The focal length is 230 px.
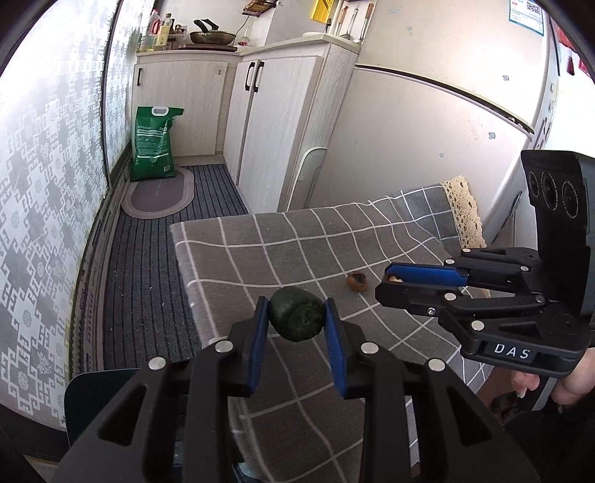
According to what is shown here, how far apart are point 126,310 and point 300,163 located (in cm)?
65.8

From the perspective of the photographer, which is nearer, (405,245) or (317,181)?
(405,245)

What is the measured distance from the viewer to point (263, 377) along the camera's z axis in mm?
98

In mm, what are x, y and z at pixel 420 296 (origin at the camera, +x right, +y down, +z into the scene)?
(73, 29, 117)

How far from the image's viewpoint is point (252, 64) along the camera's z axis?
0.693 metres

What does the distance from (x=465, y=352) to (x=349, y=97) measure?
1.746 ft

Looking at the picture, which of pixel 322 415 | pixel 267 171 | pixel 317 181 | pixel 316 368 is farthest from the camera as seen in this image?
pixel 267 171

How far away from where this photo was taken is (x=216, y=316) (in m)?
0.112

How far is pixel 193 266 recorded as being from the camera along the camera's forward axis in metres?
0.135

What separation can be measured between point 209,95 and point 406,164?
1.177m

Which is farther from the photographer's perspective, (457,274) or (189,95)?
(189,95)

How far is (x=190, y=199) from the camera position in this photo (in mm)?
992

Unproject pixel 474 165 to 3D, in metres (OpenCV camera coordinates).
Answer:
(0.254, -0.115, 0.235)

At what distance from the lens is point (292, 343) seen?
130 mm

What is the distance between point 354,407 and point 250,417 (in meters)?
0.058

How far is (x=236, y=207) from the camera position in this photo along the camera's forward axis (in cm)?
102.0

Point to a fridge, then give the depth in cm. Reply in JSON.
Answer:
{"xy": [446, 123], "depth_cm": 25.4}

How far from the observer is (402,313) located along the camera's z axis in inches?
7.08

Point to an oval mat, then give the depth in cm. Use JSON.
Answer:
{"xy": [160, 193], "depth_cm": 97.0}

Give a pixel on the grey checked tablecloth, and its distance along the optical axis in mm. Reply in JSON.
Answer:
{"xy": [298, 253], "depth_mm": 198}

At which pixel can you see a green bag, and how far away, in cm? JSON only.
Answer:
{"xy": [154, 149], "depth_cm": 96.7}
